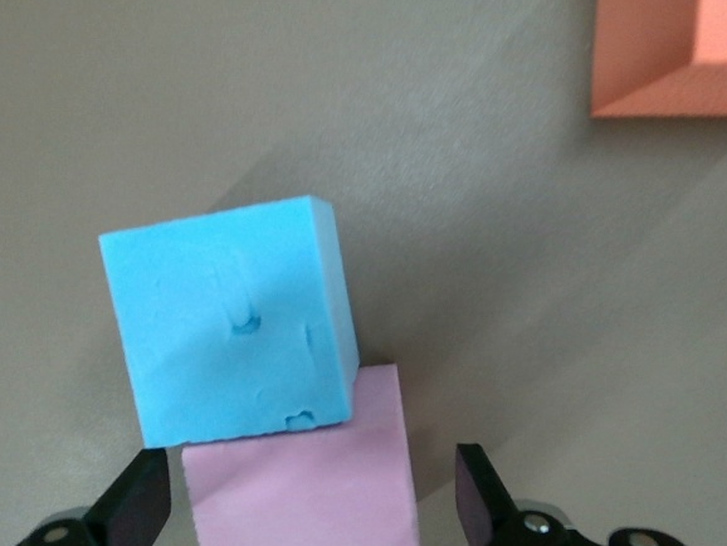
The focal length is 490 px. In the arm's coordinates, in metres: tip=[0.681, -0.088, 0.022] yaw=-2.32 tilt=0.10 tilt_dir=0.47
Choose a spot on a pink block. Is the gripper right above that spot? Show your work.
Pink block: at (312, 502)
Where the gripper would land: (313, 454)
Error right in the image ≈ 0.004 m
Error up in the image ≈ -0.001 m
Image right, in the arm's axes = (cos(yaw), sin(yaw)) = (cos(-2.32), sin(-2.32)) = (-0.681, -0.732)
Image up, in the arm's axes = (-sin(yaw), cos(yaw)) = (0.732, -0.681)
Move = error right × image right + error up × image up = 0.004 × (-0.681, -0.732) + (-0.001) × (0.732, -0.681) = (-0.003, -0.002) m
New position = tip + move = (0.681, -0.088) + (-0.003, -0.002) = (0.678, -0.090) m
Distance to move = √((-0.003)² + (-0.002)²) = 0.004 m
Lined up (within 0.02 m)? 0.004 < 0.02, so yes
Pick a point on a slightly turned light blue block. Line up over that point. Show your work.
Slightly turned light blue block: at (232, 306)
Where the gripper would land: (313, 454)
Error right in the image ≈ -0.018 m
Error up in the image ≈ 0.054 m
Image right, in the arm's axes = (cos(yaw), sin(yaw)) = (cos(-2.32), sin(-2.32)) = (-0.681, -0.732)
Image up, in the arm's axes = (-sin(yaw), cos(yaw)) = (0.732, -0.681)
Move = error right × image right + error up × image up = -0.018 × (-0.681, -0.732) + 0.054 × (0.732, -0.681) = (0.052, -0.024) m
New position = tip + move = (0.681, -0.088) + (0.052, -0.024) = (0.733, -0.112) m
Distance to move = √(0.052² + (-0.024)²) = 0.057 m
Lined up before moving (within 0.02 m)? 0.057 ≥ 0.02, so no
